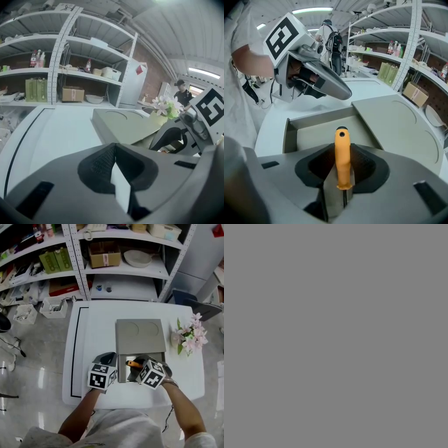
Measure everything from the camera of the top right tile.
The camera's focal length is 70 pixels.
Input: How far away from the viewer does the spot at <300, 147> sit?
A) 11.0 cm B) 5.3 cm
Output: A)
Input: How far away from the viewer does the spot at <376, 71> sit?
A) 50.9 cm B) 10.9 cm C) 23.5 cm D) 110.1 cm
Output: D)
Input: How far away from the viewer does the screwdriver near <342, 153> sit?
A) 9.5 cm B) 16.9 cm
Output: A)
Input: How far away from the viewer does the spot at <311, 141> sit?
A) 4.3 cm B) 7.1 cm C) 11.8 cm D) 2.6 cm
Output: C)
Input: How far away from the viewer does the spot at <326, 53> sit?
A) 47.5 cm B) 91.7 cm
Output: B)
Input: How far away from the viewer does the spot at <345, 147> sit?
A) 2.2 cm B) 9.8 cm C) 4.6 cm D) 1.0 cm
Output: B)
